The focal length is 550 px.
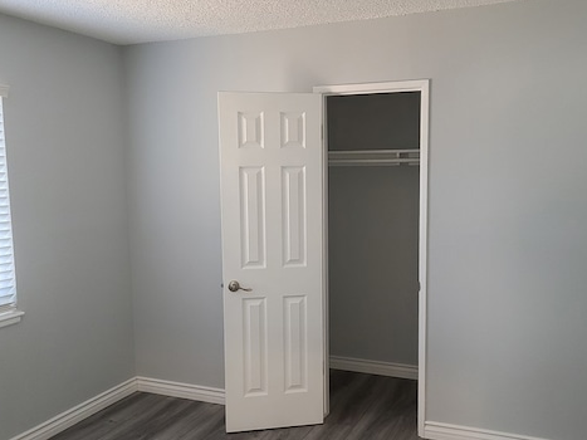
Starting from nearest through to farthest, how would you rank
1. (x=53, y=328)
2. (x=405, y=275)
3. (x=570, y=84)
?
(x=570, y=84) → (x=53, y=328) → (x=405, y=275)

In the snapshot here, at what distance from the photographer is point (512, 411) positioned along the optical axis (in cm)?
316

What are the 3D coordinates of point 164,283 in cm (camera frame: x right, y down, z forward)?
(-96, 48, 415)

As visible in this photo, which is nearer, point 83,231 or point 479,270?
point 479,270

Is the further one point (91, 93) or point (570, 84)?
point (91, 93)

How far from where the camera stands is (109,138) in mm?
4068

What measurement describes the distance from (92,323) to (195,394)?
0.91m

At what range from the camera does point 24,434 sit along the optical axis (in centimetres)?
339

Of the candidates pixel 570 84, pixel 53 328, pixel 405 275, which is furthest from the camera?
pixel 405 275

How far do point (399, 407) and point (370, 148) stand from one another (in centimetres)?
203

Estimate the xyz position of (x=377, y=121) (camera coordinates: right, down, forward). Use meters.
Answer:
(0.69, -0.80, 4.48)

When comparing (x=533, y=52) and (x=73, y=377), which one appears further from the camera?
(x=73, y=377)

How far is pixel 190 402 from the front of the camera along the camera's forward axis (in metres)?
4.06

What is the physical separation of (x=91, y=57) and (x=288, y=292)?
83.4 inches

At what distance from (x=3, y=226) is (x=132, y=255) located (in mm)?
1079

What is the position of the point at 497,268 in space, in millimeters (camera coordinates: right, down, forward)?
(1185, 282, 3149)

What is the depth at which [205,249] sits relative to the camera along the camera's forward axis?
3.97 m

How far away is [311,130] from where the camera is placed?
3489 mm

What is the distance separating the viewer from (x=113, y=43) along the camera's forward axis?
13.4 ft

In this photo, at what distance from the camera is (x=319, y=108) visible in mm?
3497

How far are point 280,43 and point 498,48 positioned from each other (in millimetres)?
1373

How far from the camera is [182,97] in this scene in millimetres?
3972

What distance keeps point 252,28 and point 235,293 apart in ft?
5.64
